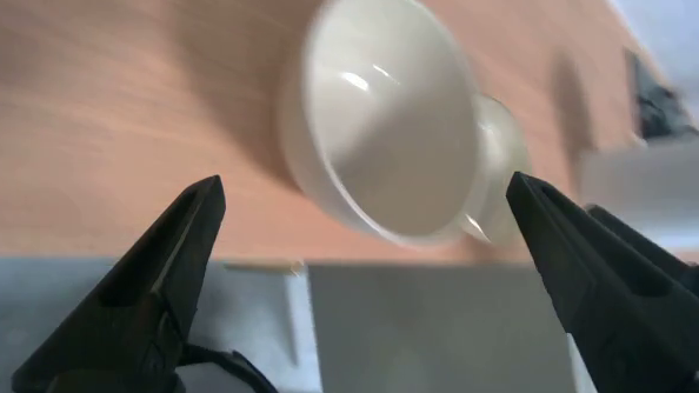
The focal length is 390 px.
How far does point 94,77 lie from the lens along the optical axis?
178 millimetres

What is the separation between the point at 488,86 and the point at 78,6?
1.377 feet

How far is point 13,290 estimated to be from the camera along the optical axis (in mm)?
703

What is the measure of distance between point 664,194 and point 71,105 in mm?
637

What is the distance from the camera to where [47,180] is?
159 millimetres

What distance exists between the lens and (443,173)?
0.897ft

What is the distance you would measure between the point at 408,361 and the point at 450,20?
0.650 metres

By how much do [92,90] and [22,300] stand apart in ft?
2.574

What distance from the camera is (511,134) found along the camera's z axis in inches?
16.63

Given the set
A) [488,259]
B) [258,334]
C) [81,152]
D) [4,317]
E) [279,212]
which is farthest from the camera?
[258,334]

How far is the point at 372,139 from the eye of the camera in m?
0.284

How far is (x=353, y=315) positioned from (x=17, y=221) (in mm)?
832

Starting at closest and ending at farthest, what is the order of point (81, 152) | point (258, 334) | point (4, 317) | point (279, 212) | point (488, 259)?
1. point (81, 152)
2. point (279, 212)
3. point (488, 259)
4. point (4, 317)
5. point (258, 334)

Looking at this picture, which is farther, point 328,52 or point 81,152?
point 328,52

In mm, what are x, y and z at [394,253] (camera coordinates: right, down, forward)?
(36, 45, 303)

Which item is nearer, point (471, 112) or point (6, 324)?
point (471, 112)

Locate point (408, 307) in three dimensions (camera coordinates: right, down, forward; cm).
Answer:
(12.4, 23.2, 79.5)

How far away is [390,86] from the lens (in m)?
0.283

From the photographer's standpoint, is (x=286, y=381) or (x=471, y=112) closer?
(x=471, y=112)

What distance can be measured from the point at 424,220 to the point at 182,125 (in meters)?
0.156

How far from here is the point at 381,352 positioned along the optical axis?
2.780ft

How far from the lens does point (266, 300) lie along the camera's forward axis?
1010 mm

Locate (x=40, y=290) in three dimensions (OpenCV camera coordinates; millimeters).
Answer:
(-614, 186, 732)
